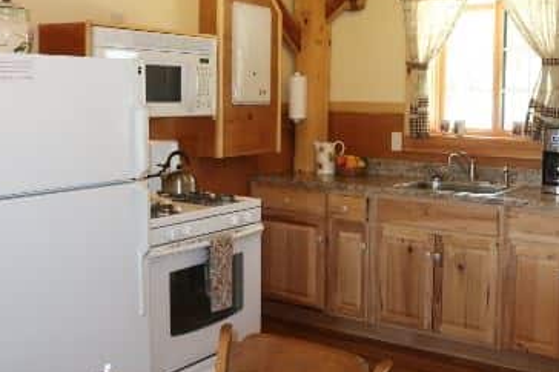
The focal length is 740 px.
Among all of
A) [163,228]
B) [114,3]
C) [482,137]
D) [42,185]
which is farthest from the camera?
[482,137]

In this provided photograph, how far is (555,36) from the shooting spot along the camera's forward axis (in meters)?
4.19

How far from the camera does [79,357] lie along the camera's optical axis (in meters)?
2.86

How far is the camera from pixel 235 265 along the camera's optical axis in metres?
3.69

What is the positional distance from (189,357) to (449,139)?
7.24ft

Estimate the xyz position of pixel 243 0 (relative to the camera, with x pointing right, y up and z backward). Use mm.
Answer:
(-210, 1077, -4293)

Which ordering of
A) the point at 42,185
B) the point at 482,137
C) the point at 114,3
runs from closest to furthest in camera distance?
the point at 42,185 < the point at 114,3 < the point at 482,137

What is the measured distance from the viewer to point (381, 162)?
4.96m

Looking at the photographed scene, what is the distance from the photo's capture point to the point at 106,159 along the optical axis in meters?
2.90

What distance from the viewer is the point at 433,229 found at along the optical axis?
160 inches

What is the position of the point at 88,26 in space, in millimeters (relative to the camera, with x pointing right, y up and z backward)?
(-848, 706, -3300)

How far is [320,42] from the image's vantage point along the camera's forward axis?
5033mm

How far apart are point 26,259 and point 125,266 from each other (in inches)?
18.9

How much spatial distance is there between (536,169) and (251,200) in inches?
69.3

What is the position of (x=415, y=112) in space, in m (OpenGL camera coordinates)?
(0.88, 0.47, -4.79)

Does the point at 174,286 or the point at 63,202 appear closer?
the point at 63,202

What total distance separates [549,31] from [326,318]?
2167mm

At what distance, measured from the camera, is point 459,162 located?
461 cm

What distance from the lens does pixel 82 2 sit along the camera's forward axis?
366cm

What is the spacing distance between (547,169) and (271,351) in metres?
2.71

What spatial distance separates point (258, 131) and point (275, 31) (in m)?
0.64

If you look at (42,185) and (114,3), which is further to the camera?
(114,3)
